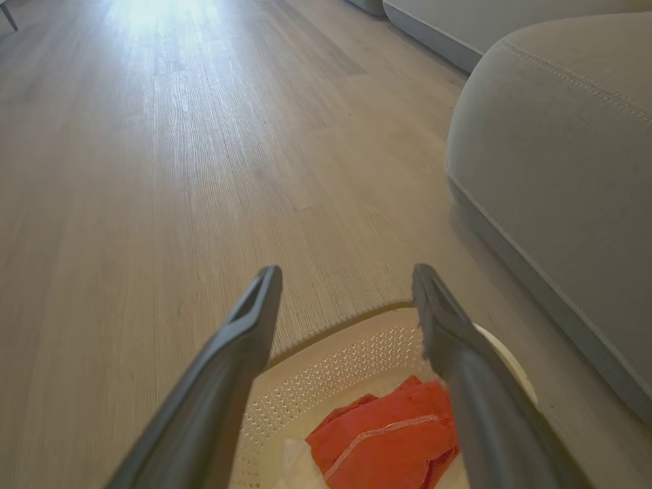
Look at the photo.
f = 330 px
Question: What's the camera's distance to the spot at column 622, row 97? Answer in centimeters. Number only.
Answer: 29.6

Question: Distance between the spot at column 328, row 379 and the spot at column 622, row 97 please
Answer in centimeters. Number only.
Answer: 45.0

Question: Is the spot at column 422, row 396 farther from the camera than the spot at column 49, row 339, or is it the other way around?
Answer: spot at column 49, row 339

